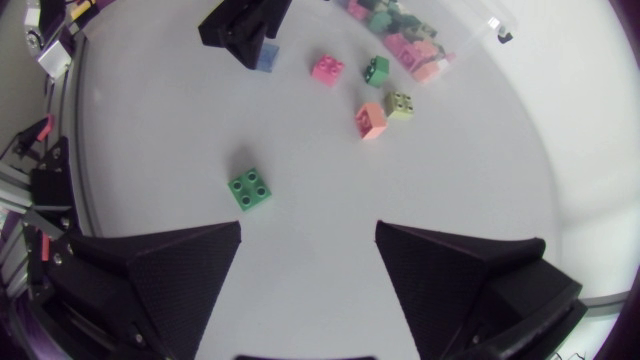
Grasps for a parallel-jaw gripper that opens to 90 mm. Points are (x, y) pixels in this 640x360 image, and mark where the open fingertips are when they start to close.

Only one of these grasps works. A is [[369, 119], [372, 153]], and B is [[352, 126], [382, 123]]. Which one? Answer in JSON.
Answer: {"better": "B", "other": "finger_hits_object"}

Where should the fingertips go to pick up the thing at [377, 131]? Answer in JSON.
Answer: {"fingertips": [[357, 98], [383, 152]]}

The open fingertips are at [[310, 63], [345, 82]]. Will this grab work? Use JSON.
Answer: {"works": true}

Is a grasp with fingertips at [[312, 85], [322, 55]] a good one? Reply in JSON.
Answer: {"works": true}

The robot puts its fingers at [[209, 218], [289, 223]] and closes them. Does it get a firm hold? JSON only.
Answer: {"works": false, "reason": "slips"}

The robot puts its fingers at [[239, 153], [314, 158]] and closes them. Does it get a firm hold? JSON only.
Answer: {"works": false, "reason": "misses"}

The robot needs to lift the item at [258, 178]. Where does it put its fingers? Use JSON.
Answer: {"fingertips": [[227, 206], [272, 178]]}

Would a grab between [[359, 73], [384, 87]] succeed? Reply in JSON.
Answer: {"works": true}

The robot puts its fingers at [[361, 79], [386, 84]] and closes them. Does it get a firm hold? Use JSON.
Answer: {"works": true}

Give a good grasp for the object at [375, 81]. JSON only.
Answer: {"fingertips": [[366, 59], [381, 94]]}

